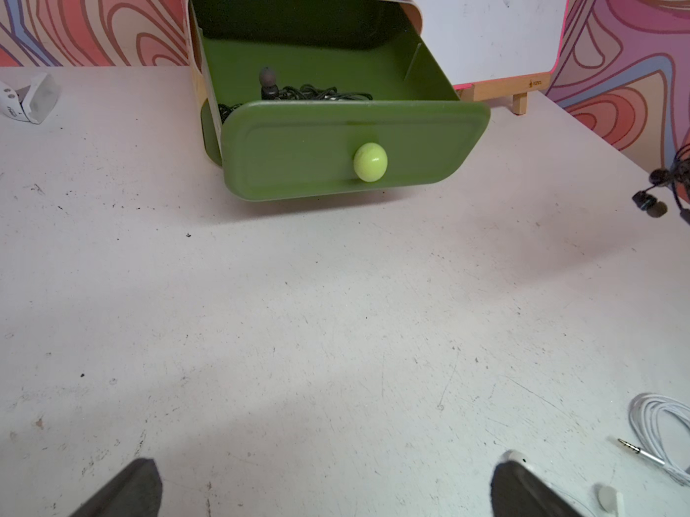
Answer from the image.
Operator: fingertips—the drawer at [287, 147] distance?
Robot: 179 millimetres.
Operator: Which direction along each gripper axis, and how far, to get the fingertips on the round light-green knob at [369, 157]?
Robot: Right by 25 millimetres, then up by 62 millimetres, then forward by 177 millimetres.
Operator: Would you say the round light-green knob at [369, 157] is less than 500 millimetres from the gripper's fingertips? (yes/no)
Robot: Yes.
